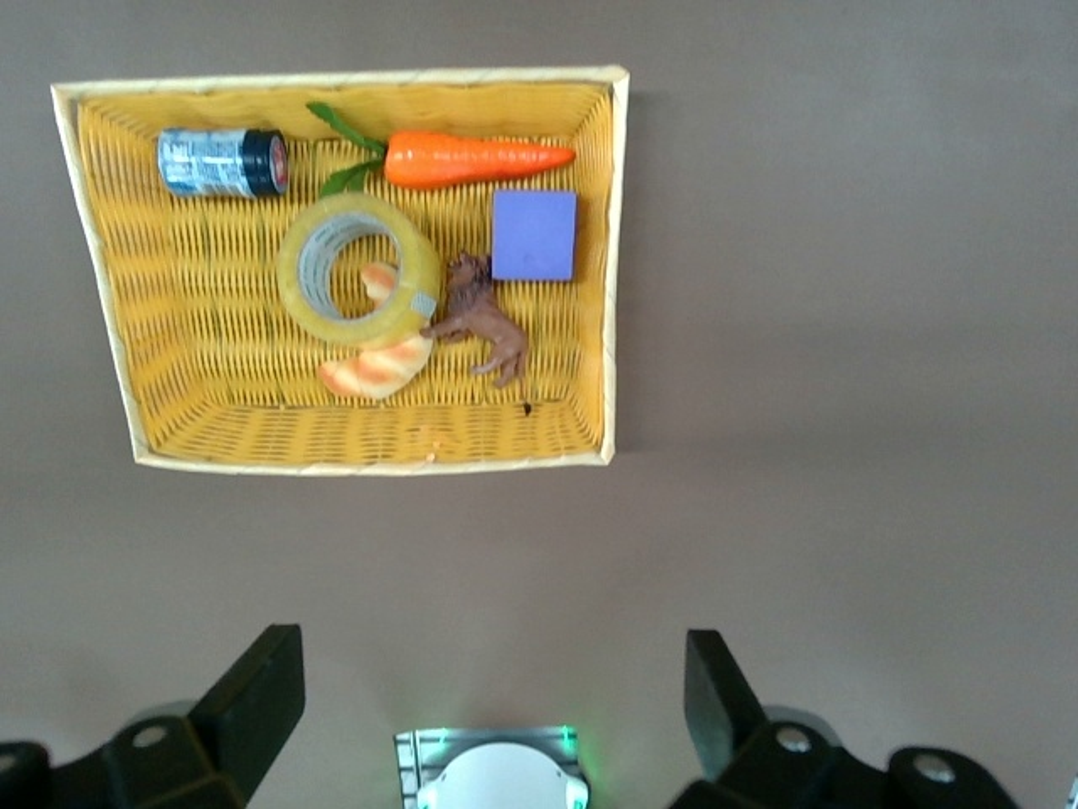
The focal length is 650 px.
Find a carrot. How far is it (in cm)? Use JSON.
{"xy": [421, 160], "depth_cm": 48.2}
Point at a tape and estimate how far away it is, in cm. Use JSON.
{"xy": [339, 219], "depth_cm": 48.6}
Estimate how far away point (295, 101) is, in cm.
45.5
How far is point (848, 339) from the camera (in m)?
0.568
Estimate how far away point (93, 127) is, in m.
0.455
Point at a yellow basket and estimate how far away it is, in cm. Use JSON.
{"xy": [223, 391], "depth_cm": 57.0}
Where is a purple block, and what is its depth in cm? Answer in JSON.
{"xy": [533, 219], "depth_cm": 47.2}
